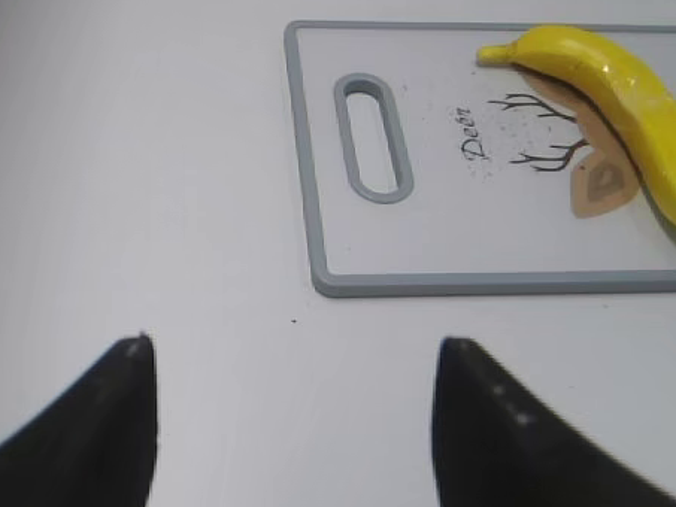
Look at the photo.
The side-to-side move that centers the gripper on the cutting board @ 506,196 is 130 millimetres to the right.
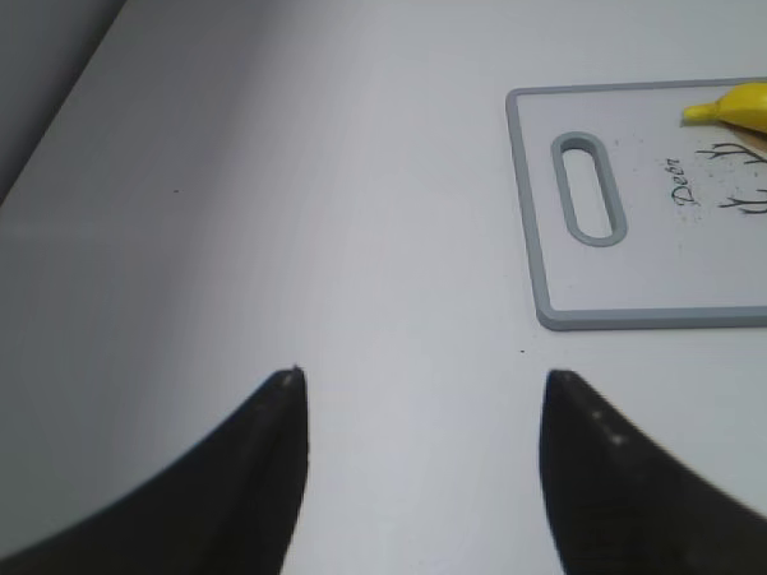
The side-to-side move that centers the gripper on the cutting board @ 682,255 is 171 millimetres to the right.
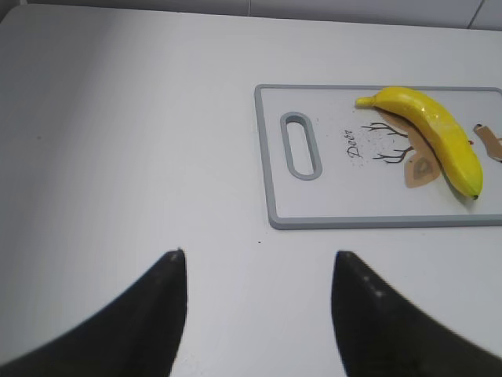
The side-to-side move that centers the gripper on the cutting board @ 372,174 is 133 millimetres to the right.
